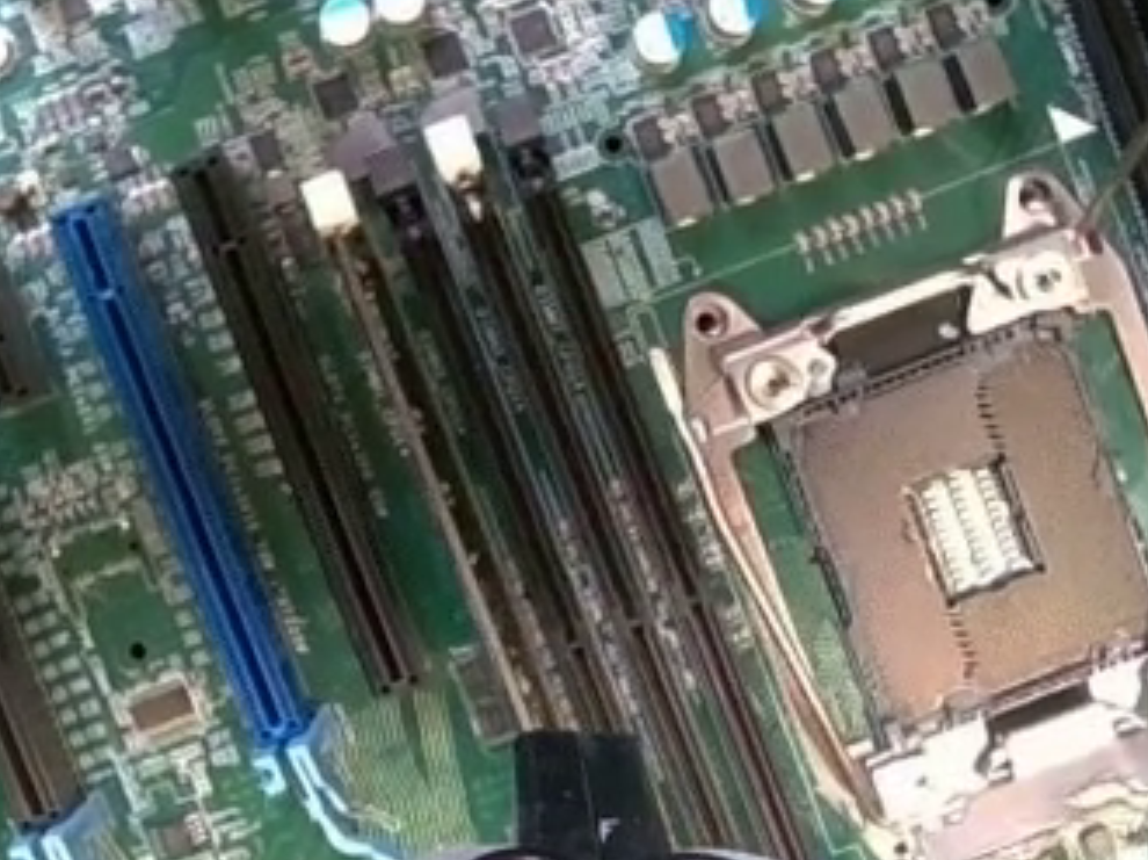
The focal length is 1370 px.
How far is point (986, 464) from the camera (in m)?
0.22
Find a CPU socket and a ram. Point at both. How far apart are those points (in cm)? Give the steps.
CPU socket: pixel (982, 527), depth: about 22.3 cm
Ram: pixel (440, 454), depth: about 22.2 cm
Gap in the image plane: about 9.0 cm
Depth gap = 22.3 - 22.2 = 0.1 cm
Straight-line distance = sqrt(gap in the image plane^2 + depth gap^2) = sqrt(9.0^2 + 0.1^2) = 9.0 cm
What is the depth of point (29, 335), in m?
0.22
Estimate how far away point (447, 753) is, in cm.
22.6
